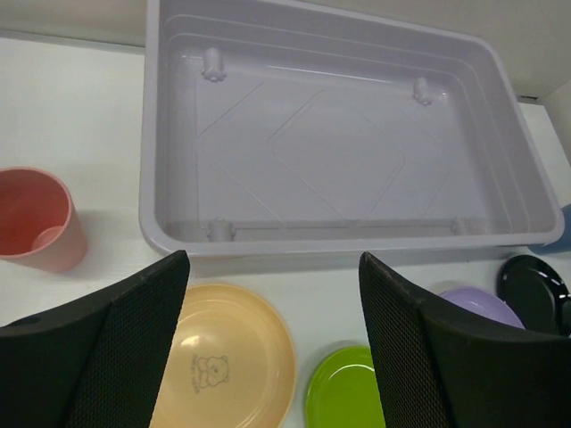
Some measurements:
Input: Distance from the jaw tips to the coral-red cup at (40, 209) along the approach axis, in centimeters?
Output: Approximately 16.4 centimeters.
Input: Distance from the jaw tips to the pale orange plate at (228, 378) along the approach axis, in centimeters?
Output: Approximately 3.4 centimeters.
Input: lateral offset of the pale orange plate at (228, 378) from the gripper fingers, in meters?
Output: 0.062 meters left, approximately.
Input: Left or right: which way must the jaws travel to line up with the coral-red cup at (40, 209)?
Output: For the coral-red cup at (40, 209), it's left.
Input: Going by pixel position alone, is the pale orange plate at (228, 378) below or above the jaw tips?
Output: In the shot, the pale orange plate at (228, 378) is below the jaw tips.
